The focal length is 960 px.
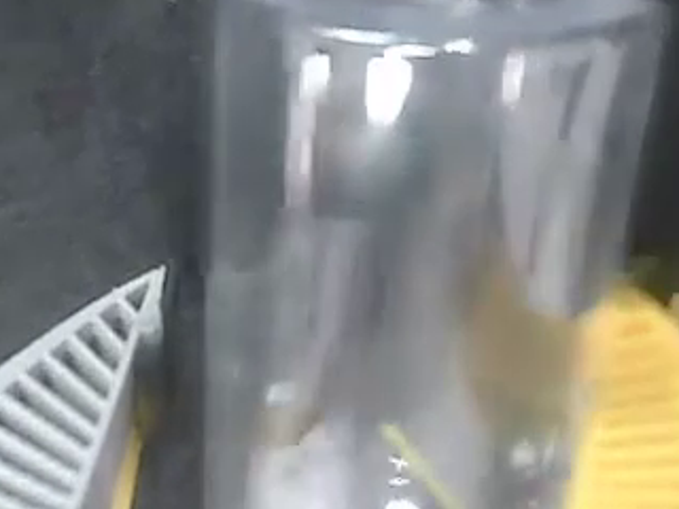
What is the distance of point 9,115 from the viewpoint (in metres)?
0.122

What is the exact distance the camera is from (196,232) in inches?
5.02

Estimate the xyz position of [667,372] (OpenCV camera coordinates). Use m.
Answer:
(0.037, 0.013, 0.113)

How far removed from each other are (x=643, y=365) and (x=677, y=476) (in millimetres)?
18

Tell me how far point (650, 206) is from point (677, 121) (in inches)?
0.45

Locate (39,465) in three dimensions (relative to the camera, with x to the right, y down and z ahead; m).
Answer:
(-0.030, 0.021, 0.097)

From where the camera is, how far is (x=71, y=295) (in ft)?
0.436

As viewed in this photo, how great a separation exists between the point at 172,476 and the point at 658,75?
85 millimetres

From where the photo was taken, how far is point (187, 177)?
0.125 metres

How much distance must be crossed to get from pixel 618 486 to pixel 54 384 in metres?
0.060

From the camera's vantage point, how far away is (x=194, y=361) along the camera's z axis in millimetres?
131

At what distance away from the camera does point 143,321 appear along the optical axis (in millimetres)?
120

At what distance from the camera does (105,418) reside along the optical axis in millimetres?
105

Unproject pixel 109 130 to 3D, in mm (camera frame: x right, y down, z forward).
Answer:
(-30, -16, 123)

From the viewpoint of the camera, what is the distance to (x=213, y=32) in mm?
118

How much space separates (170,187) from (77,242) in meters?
0.016

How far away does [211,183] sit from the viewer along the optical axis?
4.91 inches
